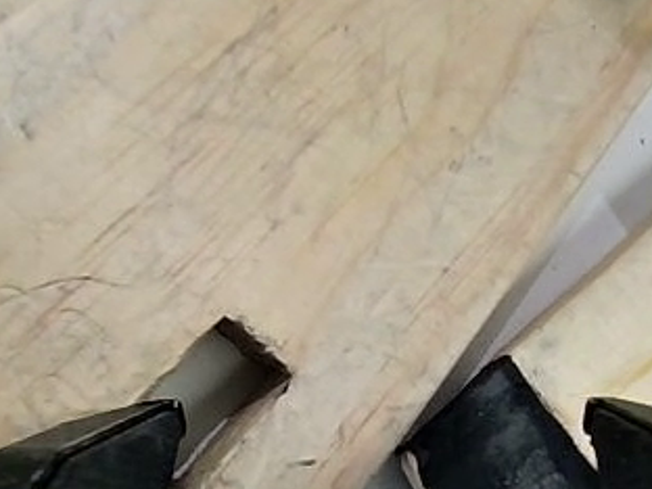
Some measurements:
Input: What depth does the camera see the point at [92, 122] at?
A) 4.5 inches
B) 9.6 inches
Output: A)
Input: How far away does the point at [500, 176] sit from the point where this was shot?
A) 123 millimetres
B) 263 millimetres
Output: A)
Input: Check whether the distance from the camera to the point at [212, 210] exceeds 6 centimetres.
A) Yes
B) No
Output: A)
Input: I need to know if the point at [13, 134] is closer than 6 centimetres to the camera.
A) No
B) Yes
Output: A)
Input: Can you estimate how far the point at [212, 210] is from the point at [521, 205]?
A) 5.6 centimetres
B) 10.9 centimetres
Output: A)
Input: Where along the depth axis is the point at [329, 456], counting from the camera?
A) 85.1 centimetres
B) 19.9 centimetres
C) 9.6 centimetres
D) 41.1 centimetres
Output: C)
